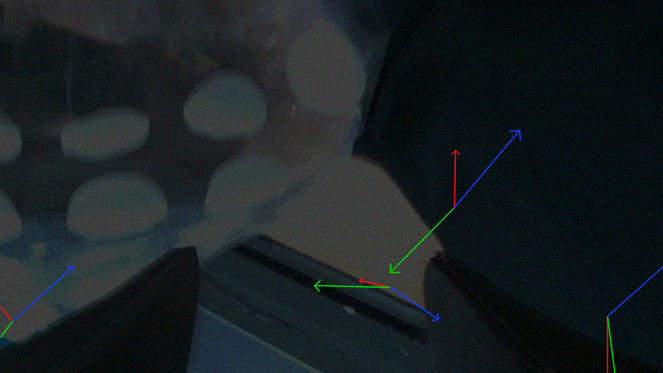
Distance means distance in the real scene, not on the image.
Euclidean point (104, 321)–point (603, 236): 7.1 inches
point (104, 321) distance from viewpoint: 3.8 inches
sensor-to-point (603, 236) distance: 8.5 inches
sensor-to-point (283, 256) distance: 15.6 inches
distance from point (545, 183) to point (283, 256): 8.6 inches
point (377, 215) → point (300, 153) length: 3.4 inches
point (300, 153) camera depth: 9.1 inches
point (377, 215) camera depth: 12.1 inches
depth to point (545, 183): 8.3 inches
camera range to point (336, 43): 8.5 inches
